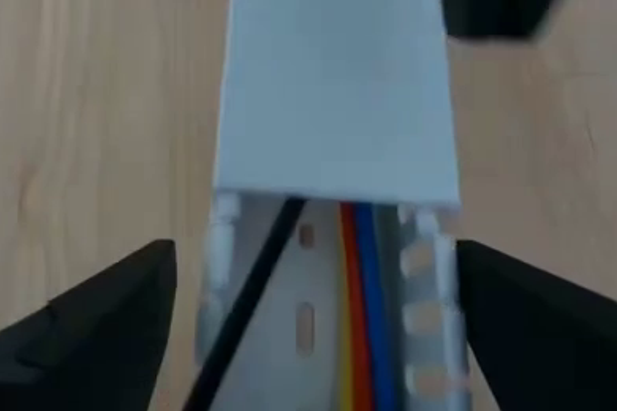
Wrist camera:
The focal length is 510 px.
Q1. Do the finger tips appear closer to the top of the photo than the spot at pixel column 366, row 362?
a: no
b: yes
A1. b

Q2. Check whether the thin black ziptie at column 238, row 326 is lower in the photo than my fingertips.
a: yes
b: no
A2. a

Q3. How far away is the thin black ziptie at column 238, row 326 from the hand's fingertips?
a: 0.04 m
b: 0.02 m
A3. a

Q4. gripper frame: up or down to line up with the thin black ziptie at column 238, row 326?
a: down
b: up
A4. a

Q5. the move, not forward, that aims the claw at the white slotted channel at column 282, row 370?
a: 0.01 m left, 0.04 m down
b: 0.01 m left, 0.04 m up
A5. a

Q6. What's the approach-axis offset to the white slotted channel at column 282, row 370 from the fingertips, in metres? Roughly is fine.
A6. 0.01 m.

